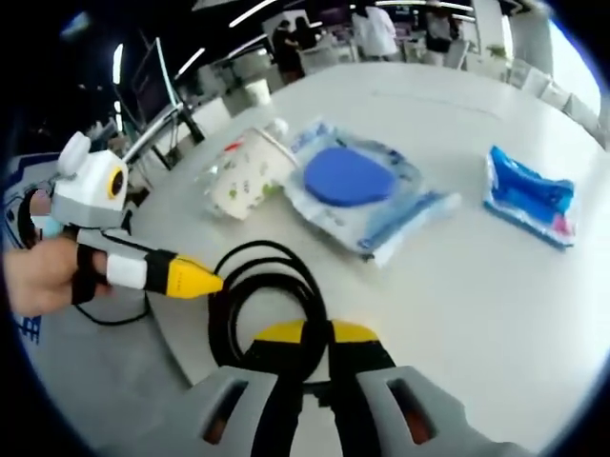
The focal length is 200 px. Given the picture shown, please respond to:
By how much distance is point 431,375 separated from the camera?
8.6 cm

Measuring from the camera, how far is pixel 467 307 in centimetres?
10.3

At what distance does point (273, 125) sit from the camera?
27.6 cm

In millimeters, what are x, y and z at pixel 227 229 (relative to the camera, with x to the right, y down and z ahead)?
(-100, -3, 217)

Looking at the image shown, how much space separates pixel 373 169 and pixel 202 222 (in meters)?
0.222

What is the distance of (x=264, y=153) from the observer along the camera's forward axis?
16.5 cm

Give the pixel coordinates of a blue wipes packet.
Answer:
(529,195)

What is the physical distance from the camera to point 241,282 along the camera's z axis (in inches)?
6.32

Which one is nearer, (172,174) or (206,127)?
(172,174)

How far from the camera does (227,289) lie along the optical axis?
159 mm

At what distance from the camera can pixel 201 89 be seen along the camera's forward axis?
3.241 meters

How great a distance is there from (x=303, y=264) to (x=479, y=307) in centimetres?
13.9

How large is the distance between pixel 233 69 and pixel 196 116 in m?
3.270

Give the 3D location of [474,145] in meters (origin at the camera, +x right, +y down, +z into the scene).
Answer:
(0.218, -0.119, 0.192)

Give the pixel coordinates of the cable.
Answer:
[276,262]

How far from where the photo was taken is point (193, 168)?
394 mm

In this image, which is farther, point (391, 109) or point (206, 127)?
point (206, 127)

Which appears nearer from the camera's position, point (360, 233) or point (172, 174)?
point (360, 233)

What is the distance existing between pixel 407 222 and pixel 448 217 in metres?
0.057
